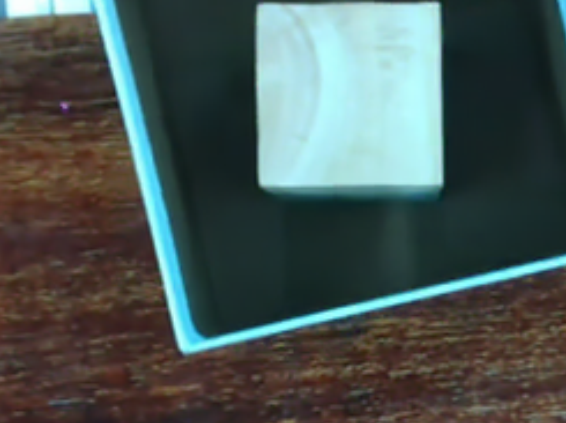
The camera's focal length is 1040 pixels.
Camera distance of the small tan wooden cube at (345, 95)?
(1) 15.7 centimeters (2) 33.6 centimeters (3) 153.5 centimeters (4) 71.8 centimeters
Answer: (2)
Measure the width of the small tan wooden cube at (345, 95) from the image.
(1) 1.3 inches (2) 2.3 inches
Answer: (2)
